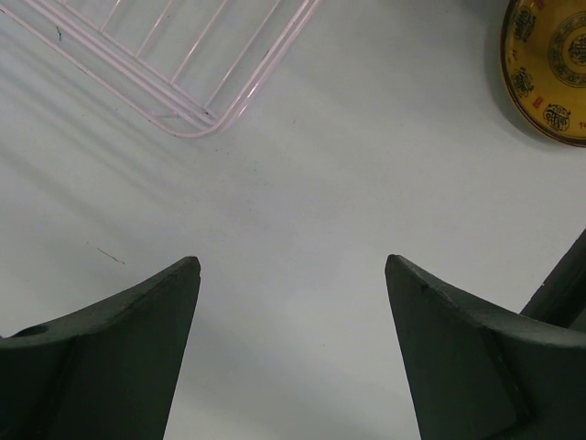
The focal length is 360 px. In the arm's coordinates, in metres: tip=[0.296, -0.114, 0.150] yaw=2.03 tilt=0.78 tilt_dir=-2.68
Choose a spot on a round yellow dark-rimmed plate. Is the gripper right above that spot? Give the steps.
Round yellow dark-rimmed plate: pixel (544, 31)
Spot straight below the gripper: (299, 216)
Offset right in the picture ≈ 0.184 m
Offset up in the picture ≈ 0.137 m
Picture right, in the arm's axes = (cos(yaw), sin(yaw)) = (cos(2.03), sin(2.03)) = (-0.443, 0.896)
Picture up, in the arm's axes = (-sin(yaw), cos(yaw)) = (-0.896, -0.443)
Move = offset right × picture right + offset up × picture up = 0.184 × (-0.443, 0.896) + 0.137 × (-0.896, -0.443) = (-0.204, 0.104) m
Goal = tip + move = (0.296, -0.114) + (-0.204, 0.104) = (0.092, -0.010) m
Distance to move = √((-0.204)² + 0.104²) = 0.229 m
Lined up (within 0.02 m)? 0.229 ≥ 0.02, so no
